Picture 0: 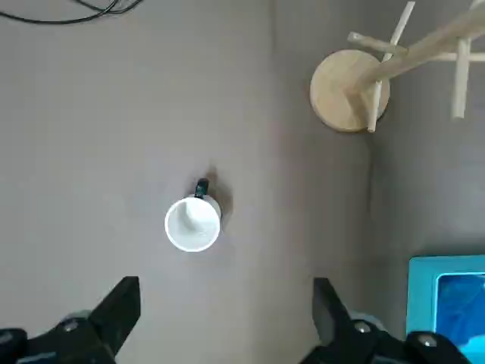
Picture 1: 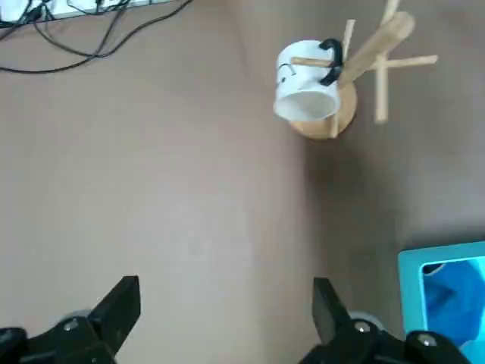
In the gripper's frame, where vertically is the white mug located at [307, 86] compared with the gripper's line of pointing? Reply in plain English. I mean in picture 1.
To bring the jaws onto the white mug located at [307, 86] vertically in the wrist view, the gripper should travel 15.3 centimeters up.

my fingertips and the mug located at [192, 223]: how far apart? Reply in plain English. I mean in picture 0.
Straight-line range from the fingertips to the mug located at [192, 223]: 44.9 centimeters.

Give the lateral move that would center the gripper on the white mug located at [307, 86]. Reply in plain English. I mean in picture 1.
The off-center distance of the white mug located at [307, 86] from the gripper centerline is 9.0 centimeters to the right.

